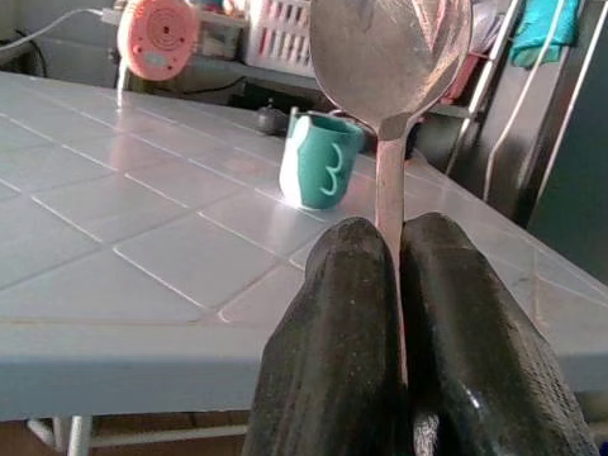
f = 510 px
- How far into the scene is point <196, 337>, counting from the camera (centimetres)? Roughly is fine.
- I'd estimate 32 centimetres.
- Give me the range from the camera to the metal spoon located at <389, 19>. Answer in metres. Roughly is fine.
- It's about 0.12 metres away.
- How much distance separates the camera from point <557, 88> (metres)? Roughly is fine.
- It's about 0.95 metres away.
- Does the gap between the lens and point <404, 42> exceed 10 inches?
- No
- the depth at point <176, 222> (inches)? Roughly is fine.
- Around 18 inches.
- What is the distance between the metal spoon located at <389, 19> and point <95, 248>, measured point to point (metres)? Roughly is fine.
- The distance is about 0.33 metres.
